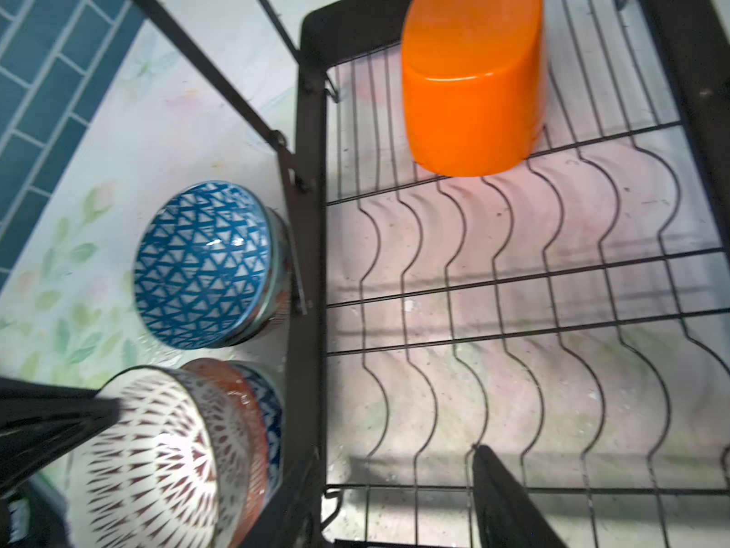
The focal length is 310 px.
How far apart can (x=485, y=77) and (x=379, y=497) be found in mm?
283

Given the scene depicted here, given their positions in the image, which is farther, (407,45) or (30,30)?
(30,30)

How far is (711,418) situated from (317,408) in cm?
25.6

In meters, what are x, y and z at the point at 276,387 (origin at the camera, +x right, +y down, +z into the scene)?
(-0.062, 0.077, 0.225)

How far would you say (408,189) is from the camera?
0.274 metres

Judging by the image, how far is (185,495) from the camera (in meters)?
0.206

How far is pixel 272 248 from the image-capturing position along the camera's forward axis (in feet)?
0.732

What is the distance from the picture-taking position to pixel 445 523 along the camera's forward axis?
20.8cm

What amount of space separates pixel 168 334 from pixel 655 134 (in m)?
0.381

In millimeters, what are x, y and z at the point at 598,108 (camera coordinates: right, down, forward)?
(182, -121, 228)

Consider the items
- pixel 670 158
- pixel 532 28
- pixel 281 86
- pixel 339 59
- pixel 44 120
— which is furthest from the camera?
pixel 44 120

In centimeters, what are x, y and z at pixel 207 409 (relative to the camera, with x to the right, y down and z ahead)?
(-8.4, 6.9, 17.2)

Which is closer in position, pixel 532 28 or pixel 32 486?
pixel 532 28

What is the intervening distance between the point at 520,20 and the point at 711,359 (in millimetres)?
227

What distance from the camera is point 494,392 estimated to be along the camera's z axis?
8.33 inches

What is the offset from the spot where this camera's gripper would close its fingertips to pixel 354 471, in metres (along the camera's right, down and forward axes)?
(-0.015, 0.093, 0.149)

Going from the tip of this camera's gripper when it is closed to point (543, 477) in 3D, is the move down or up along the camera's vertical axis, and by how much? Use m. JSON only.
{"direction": "down", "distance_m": 0.073}

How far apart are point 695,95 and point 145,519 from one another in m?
0.429

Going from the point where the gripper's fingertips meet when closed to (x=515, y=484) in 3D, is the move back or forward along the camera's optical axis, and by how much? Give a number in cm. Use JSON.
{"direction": "back", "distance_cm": 2.0}

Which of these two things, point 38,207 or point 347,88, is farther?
point 38,207

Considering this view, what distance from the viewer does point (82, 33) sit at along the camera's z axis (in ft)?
1.735

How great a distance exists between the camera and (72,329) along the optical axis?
0.410m

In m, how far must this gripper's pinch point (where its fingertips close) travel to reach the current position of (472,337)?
0.148

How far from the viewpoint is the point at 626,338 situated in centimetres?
18.9

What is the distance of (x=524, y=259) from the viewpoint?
0.222 metres

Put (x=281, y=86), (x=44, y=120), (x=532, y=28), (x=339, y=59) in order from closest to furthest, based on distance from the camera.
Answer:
(x=532, y=28) → (x=339, y=59) → (x=281, y=86) → (x=44, y=120)

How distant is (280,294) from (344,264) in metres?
0.069
